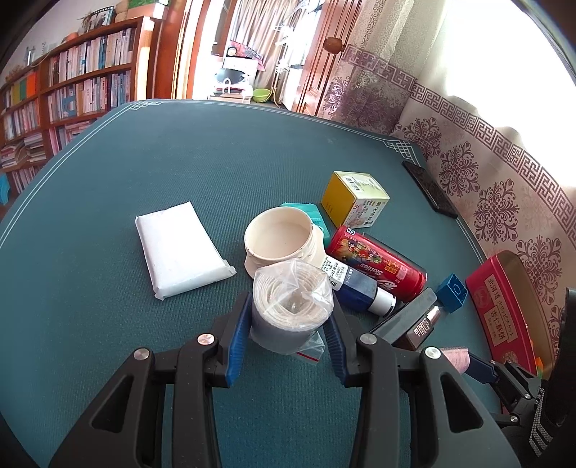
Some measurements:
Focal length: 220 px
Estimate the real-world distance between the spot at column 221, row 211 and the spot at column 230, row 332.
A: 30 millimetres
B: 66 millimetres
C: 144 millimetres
C
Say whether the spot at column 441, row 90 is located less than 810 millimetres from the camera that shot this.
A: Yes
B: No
A
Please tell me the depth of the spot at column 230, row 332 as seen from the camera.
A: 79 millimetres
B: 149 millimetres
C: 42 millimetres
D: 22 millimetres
A
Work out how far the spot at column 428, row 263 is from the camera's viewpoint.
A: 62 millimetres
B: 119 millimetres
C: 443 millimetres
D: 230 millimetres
D
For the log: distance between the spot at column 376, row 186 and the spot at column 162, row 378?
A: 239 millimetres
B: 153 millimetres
A
